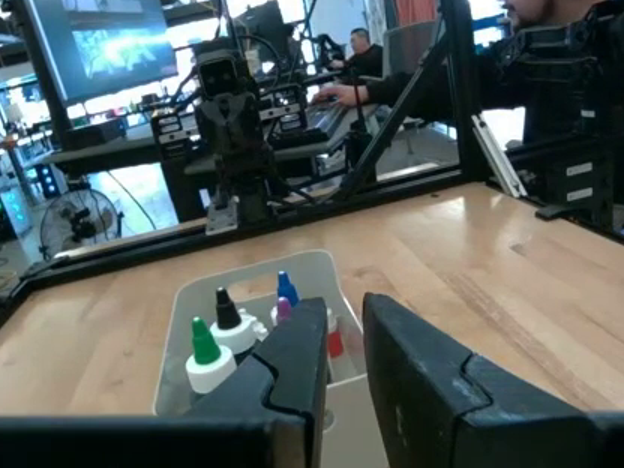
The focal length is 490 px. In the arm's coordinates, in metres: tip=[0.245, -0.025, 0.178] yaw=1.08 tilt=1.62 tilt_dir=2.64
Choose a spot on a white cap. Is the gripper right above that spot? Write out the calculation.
White cap: pixel (206, 375)
Spot straight below the gripper: below the picture
Offset right in the picture ≈ -0.082 m
Offset up in the picture ≈ 0.135 m
Picture right, in the arm's axes = (cos(yaw), sin(yaw)) = (cos(1.08), sin(1.08)) = (0.471, 0.882)
Picture up, in the arm's axes = (-sin(yaw), cos(yaw)) = (-0.882, 0.471)
Move = offset right · picture right + offset up · picture up = -0.082 · (0.471, 0.882) + 0.135 · (-0.882, 0.471) = (-0.158, -0.009) m
New position = tip + move = (0.245, -0.025) + (-0.158, -0.009) = (0.087, -0.034) m
Length of the move = √((-0.158)² + (-0.009)²) = 0.158 m
Lined up (within 0.02 m)? 0.158 ≥ 0.02, so no
